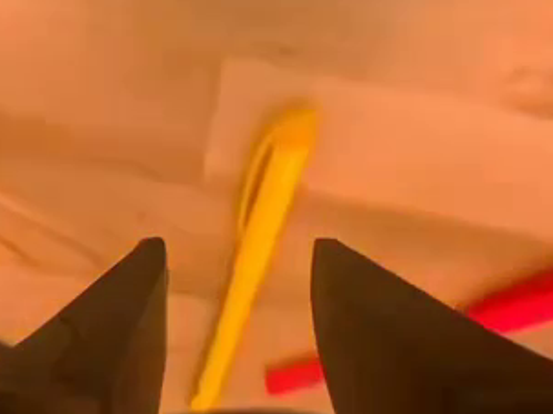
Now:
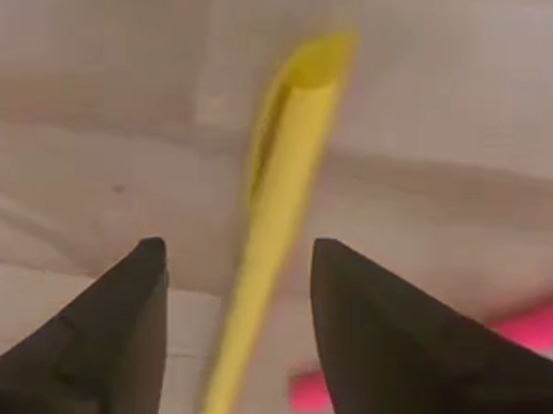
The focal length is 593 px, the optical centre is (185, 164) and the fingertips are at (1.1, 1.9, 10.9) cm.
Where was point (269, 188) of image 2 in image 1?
[255, 220]
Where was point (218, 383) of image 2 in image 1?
[209, 374]
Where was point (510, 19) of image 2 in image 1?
[427, 106]
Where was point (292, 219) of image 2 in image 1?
[272, 243]
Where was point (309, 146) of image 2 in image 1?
[286, 190]
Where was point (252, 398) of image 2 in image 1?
[236, 386]
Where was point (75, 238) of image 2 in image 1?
[104, 252]
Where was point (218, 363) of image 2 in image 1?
[209, 358]
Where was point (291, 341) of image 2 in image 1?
[266, 341]
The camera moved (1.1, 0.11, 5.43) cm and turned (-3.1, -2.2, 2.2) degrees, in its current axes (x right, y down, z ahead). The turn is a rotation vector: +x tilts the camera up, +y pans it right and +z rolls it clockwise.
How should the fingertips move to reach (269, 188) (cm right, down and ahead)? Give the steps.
Match in image 1: (255, 220)
Lens distortion: small
With the camera's turn undone = (255, 220) rotated by (3.1, 2.2, -2.2) degrees = (279, 185)
Parallax in x = 279 − 269 = 10 px
Pixels from centre = 279 − 185 = 94 px
Depth = (focal length × move right − pixels from centre × move ahead) ÷ parallax = (593 × 1.1 − 94 × 5.43) ÷ 10 = (652.3 − 510.42) ÷ 10 = 141.88 ÷ 10 = 14.2 cm
Right of the camera = (x − centre x) × depth ÷ focal length = (269 − 185) × 14.2 ÷ 593 = 2.0 cm
Down from the camera = (y − centre y) × depth ÷ focal length = (188 − 164) × 14.2 ÷ 593 = 0.6 cm
From the fingertips = (right, down, depth) − fingertips = (2.0, 0.6, 14.2) − (1.1, 1.9, 10.9) = (0.9, -1.3, 3.3) cm
Between the fingers? no
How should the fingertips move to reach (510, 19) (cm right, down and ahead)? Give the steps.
Match in image 1: (427, 106)
Lens distortion: small
With the camera's turn undone = (427, 106) rotated by (3.1, 2.2, -2.2) degrees = (453, 62)
Parallax in x = 453 − 510 = -57 px
Pixels from centre = 453 − 185 = 268 px
Depth = (focal length × move right − pixels from centre × move ahead) ÷ parallax = (593 × 1.1 − 268 × 5.43) ÷ (-57) = (652.3 − 1455.24) ÷ (-57) = -802.94 ÷ (-57) = 14.1 cm
Right of the camera = (x − centre x) × depth ÷ focal length = (510 − 185) × 14.1 ÷ 593 = 7.7 cm
Down from the camera = (y − centre y) × depth ÷ focal length = (19 − 164) × 14.1 ÷ 593 = -3.4 cm
From the fingertips = (right, down, depth) − fingertips = (7.7, -3.4, 14.1) − (1.1, 1.9, 10.9) = (6.6, -5.3, 3.2) cm
Between the fingers? no
